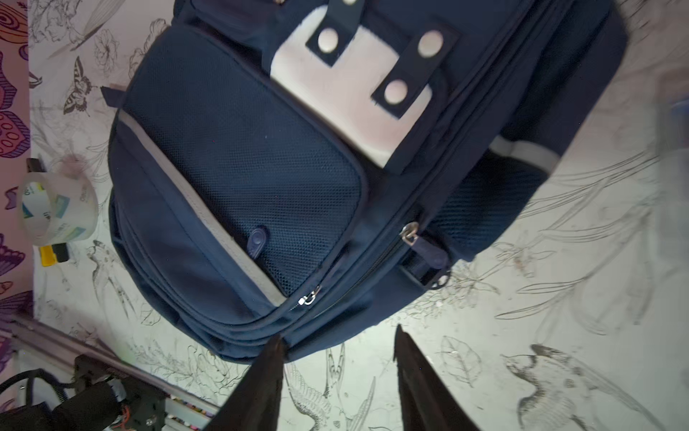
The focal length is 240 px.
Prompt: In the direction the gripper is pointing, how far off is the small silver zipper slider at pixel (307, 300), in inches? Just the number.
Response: 2.4

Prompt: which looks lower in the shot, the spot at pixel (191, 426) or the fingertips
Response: the spot at pixel (191, 426)

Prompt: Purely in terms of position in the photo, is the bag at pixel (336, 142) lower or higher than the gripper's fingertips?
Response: higher

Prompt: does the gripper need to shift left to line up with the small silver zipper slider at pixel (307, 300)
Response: yes

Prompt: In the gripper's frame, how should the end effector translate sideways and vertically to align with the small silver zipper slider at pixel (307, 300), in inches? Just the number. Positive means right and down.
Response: (-0.8, 1.5)

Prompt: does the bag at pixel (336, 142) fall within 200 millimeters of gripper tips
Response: yes

